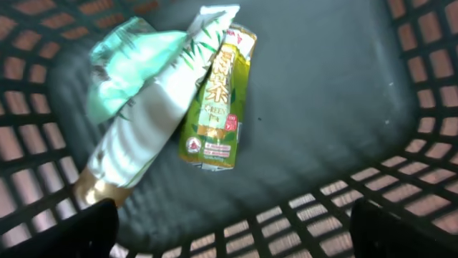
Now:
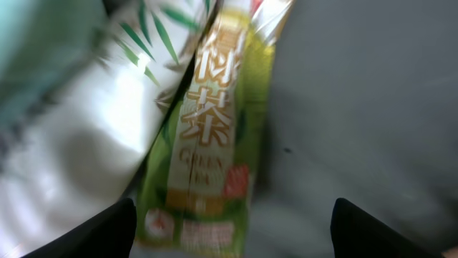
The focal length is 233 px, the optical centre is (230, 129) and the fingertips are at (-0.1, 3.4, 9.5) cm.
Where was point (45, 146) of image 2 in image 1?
[140, 104]
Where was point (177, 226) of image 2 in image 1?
[203, 144]
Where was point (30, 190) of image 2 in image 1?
[132, 126]
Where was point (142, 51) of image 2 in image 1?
[191, 60]
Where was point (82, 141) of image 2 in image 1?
[158, 102]
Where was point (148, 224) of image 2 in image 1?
[187, 146]
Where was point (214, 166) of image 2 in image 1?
[221, 113]
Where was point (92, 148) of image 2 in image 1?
[163, 105]
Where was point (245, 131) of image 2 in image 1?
[235, 99]
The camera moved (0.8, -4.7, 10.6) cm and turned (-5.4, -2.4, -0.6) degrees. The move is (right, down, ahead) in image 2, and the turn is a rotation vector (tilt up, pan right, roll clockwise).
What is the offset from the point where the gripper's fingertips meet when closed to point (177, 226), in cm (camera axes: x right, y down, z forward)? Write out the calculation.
Same point in image 1: (203, 144)
Lens distortion: small
Corrected for the turn = (203, 144) rotated by (5.4, 2.4, 0.6) degrees = (213, 122)
Parallax in y = 122 - 226 = -104 px
Pixels from centre = 122 - 129 = -7 px
Depth = (focal length × move down - pixels from centre × move ahead) / parallax = (233 × (-4.7) - (-7) × 10.6) / (-104) = (-1095.1 - (-74.2)) / (-104) = -1020.9 / (-104) = 9.8 cm
Right of the camera = (x - centre x) × depth / focal length = (177 - 230) × 9.8 / 233 = -2.2 cm
Down from the camera = (y - centre y) × depth / focal length = (226 - 129) × 9.8 / 233 = 4.1 cm
From the fingertips = (right, down, depth) - fingertips = (-2.2, 4.1, 9.8) - (-0.1, 3.4, 9.5) = (-2.1, 0.7, 0.3) cm
Between the fingers? maybe
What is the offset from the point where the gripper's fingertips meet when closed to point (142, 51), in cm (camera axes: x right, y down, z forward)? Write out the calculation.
Same point in image 1: (191, 60)
Lens distortion: small
Corrected for the turn = (191, 60) rotated by (5.4, 2.4, 0.6) degrees = (201, 35)
Parallax in x = 201 - 142 = 59 px
Pixels from centre = 201 - 230 = -29 px
Depth = (focal length × move right - pixels from centre × move ahead) / parallax = (233 × 0.8 - (-29) × 10.6) / 59 = (186.4 - (-307.4)) / 59 = 493.8 / 59 = 8.4 cm
Right of the camera = (x - centre x) × depth / focal length = (142 - 230) × 8.4 / 233 = -3.2 cm
Down from the camera = (y - centre y) × depth / focal length = (51 - 129) × 8.4 / 233 = -2.8 cm
From the fingertips = (right, down, depth) - fingertips = (-3.2, -2.8, 8.4) - (-0.1, 3.4, 9.5) = (-3.1, -6.2, -1.1) cm
Between the fingers? no
